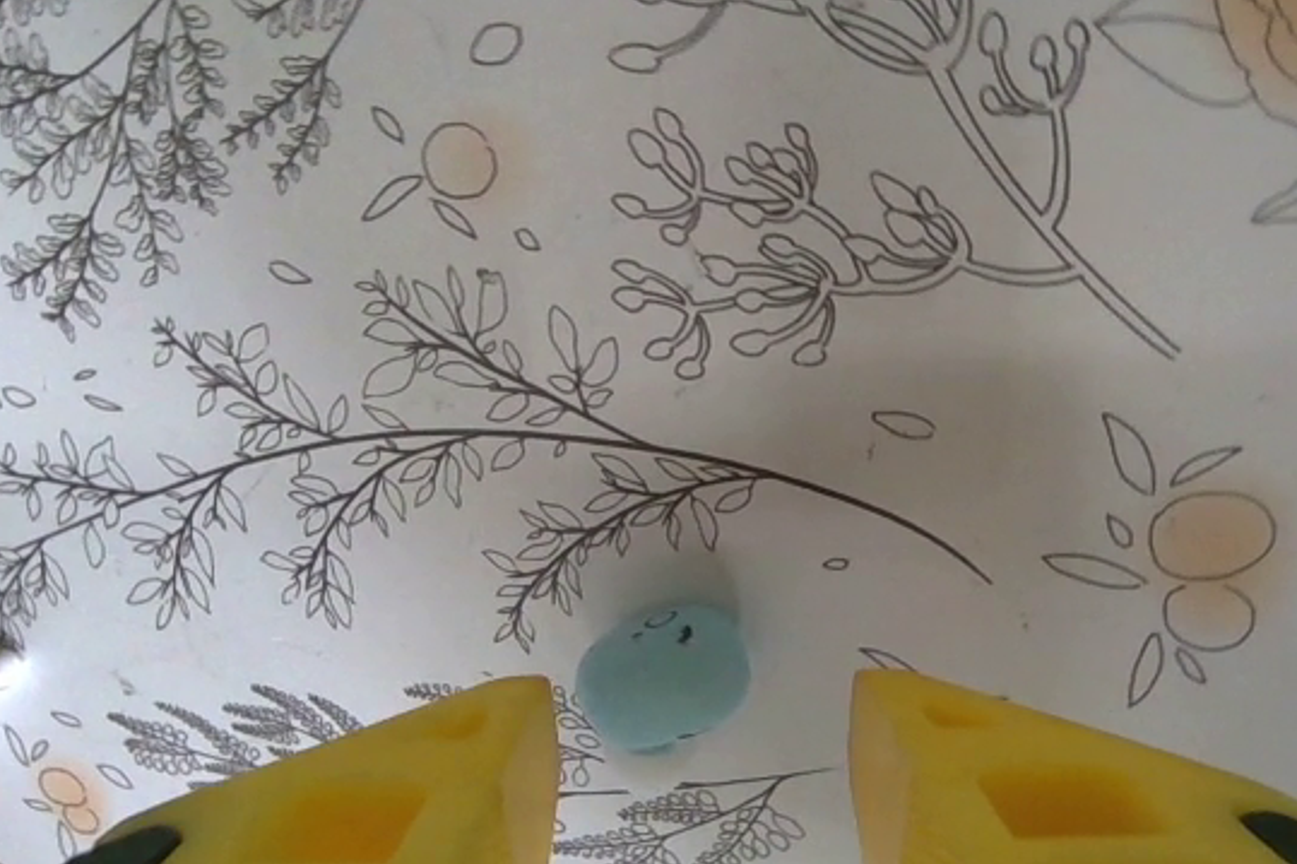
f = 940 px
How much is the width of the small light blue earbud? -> 2.2 cm.
